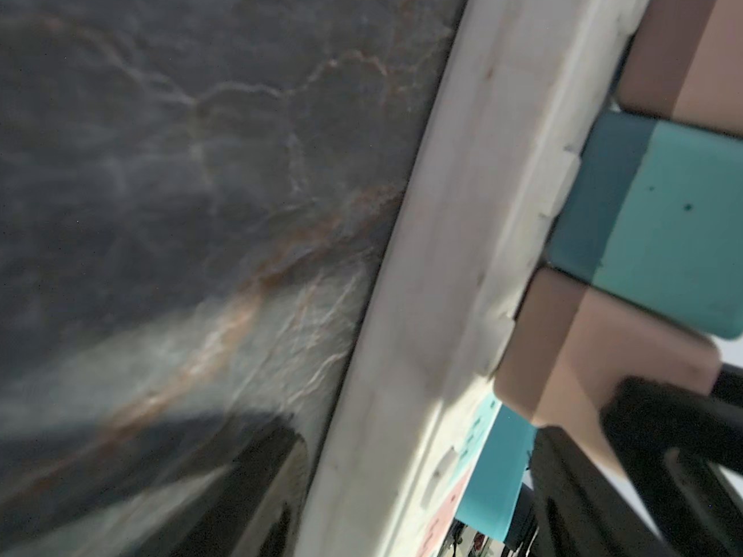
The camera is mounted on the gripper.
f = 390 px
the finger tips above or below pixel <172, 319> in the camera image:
below
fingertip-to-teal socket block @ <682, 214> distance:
8.2 cm
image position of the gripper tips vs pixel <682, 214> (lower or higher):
lower
